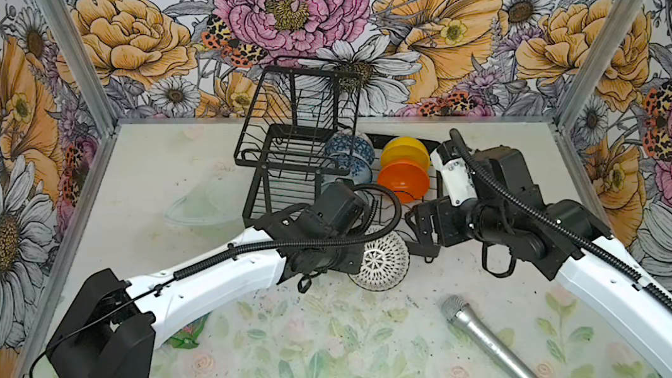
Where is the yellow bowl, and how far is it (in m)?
(401, 147), 1.051 m
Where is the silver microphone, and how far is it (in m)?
(458, 310), 0.872 m
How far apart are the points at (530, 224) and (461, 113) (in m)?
0.792
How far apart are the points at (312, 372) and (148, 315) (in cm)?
47.6
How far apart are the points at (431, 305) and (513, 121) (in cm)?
59.7
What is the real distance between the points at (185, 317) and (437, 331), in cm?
55.6
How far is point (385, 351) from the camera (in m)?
0.868
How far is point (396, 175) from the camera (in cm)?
103.5
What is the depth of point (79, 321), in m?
0.466
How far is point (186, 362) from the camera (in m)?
0.852
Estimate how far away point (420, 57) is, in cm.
113.7
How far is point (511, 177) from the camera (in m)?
0.571
